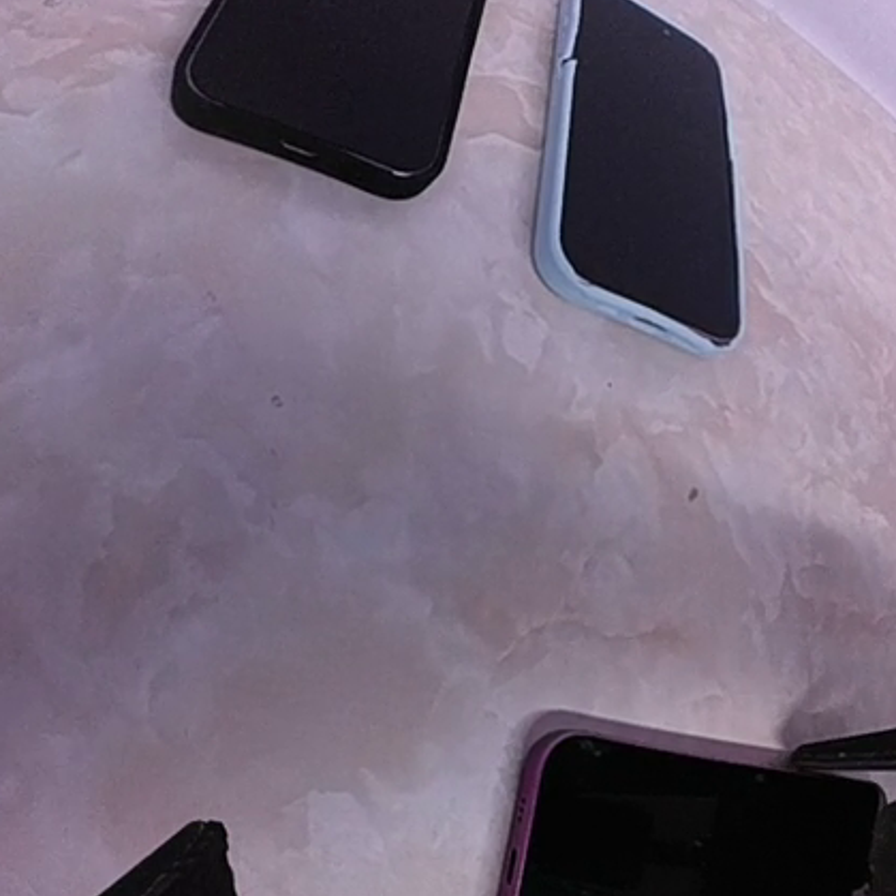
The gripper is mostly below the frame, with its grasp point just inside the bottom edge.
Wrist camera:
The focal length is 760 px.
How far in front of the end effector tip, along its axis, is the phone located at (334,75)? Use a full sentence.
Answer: Along the tool axis, the phone located at (334,75) sits beyond the tool tip by 5.5 in.
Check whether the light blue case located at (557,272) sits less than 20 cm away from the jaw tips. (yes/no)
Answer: Yes
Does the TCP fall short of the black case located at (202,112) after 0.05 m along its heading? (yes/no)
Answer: Yes
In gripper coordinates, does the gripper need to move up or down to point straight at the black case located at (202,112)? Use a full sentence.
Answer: For pointing at the black case located at (202,112), the required vertical shift in the gripper's frame is up.
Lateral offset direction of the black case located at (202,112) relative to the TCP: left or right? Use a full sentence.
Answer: The black case located at (202,112) lies to the gripper's left.
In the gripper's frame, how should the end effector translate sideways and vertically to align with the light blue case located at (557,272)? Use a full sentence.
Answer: The alignment correction needed for the light blue case located at (557,272) in gripper coordinates is 0.1 in right and 2.1 in up.
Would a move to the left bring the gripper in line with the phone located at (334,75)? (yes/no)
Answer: Yes
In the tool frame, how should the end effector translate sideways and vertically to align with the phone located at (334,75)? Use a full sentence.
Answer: To line the gripper up with the phone located at (334,75) in its own frame, it should move 2.2 in left and 4.3 in up.
